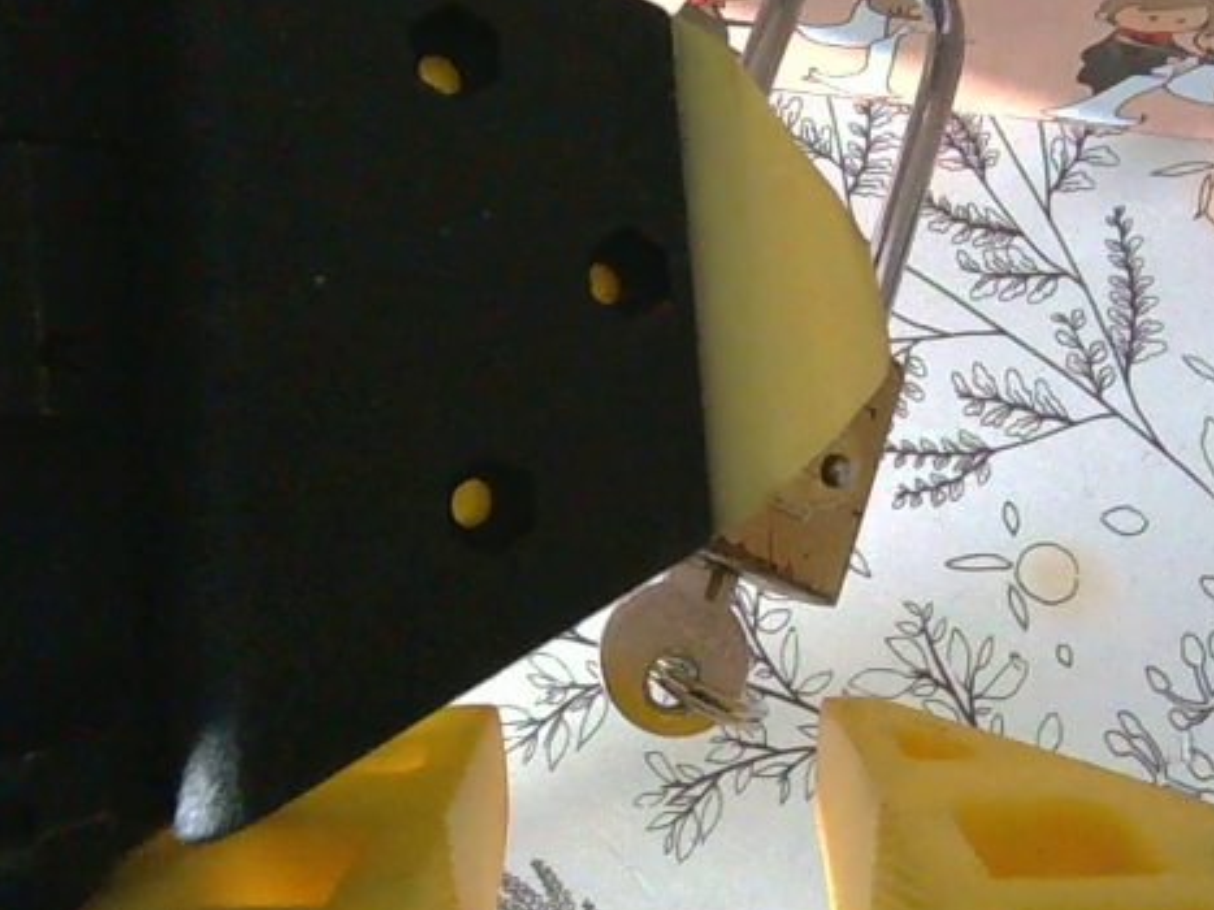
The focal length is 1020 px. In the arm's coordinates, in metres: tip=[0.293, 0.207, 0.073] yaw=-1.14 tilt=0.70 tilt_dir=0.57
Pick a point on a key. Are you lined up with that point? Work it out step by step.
Key: at (682, 653)
Where the gripper would land if lowered straight down: (705, 703)
Error right in the image ≈ 0.002 m
Error up in the image ≈ 0.009 m
Image right, in the arm's axes = (cos(yaw), sin(yaw)) = (cos(-1.14), sin(-1.14)) = (0.418, -0.909)
Image up, in the arm's axes = (-sin(yaw), cos(yaw)) = (0.909, 0.418)
Move = error right × image right + error up × image up = 0.002 × (0.418, -0.909) + 0.009 × (0.909, 0.418) = (0.009, 0.002) m
New position = tip + move = (0.293, 0.207) + (0.009, 0.002) = (0.302, 0.209) m
Distance to move = √(0.009² + 0.002²) = 0.009 m
Lined up (within 0.02 m)? 0.009 < 0.02, so yes
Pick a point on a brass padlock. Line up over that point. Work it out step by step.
Brass padlock: at (830, 492)
Where the gripper would land if lowered straight down: (705, 703)
Error right in the image ≈ 0.016 m
Error up in the image ≈ 0.023 m
Image right, in the arm's axes = (cos(yaw), sin(yaw)) = (cos(-1.14), sin(-1.14)) = (0.418, -0.909)
Image up, in the arm's axes = (-sin(yaw), cos(yaw)) = (0.909, 0.418)
Move = error right × image right + error up × image up = 0.016 × (0.418, -0.909) + 0.023 × (0.909, 0.418) = (0.028, -0.005) m
New position = tip + move = (0.293, 0.207) + (0.028, -0.005) = (0.321, 0.202) m
Distance to move = √(0.028² + (-0.005)²) = 0.028 m
Already lined up (within 0.02 m)? 0.028 ≥ 0.02, so no
